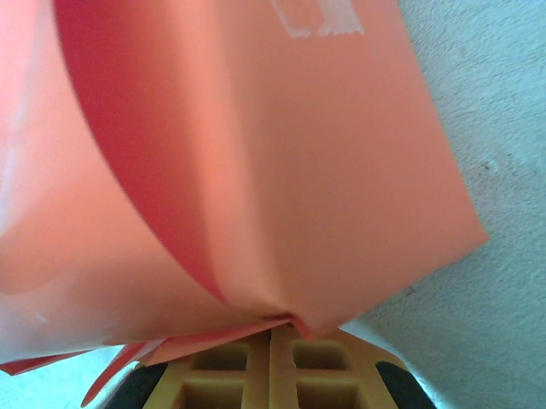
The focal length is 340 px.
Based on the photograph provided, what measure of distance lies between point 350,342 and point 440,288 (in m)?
0.03

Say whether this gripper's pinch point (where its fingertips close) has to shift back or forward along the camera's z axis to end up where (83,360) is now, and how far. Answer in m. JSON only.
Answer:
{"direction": "forward", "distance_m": 0.165}

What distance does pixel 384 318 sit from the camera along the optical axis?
0.09 meters

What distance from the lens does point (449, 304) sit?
3.25 inches

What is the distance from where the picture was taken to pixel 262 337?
0.07 m

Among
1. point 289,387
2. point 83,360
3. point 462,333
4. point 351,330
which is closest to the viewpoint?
point 289,387

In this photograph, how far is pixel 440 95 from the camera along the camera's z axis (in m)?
0.08

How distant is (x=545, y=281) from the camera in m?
0.07

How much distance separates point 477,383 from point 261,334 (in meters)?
0.05

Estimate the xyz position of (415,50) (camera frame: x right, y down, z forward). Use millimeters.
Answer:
(37, -39, 85)

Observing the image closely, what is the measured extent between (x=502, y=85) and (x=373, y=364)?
0.215 ft

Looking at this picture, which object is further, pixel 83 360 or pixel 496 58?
pixel 83 360

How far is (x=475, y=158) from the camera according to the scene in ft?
0.25

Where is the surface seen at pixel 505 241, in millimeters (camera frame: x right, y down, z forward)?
(52, 9, 74)

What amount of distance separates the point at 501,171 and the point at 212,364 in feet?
0.25

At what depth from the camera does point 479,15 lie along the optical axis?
0.08 m

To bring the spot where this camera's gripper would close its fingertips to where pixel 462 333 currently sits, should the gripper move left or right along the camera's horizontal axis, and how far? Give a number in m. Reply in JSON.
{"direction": "right", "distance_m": 0.046}

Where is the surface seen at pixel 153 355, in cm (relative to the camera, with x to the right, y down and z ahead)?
(-2.3, 3.0, 6.5)

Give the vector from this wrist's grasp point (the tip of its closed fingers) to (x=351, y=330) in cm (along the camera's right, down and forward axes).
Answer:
(2.4, 0.5, 0.7)

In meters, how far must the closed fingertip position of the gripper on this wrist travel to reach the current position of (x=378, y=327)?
0.03

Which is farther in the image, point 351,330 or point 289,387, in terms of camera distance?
point 351,330

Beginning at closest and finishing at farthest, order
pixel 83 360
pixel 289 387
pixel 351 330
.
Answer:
pixel 289 387 < pixel 351 330 < pixel 83 360

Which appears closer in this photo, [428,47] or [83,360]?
[428,47]

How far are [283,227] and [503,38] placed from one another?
0.218 ft

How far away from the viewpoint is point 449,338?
0.08m

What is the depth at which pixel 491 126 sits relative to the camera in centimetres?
7.5
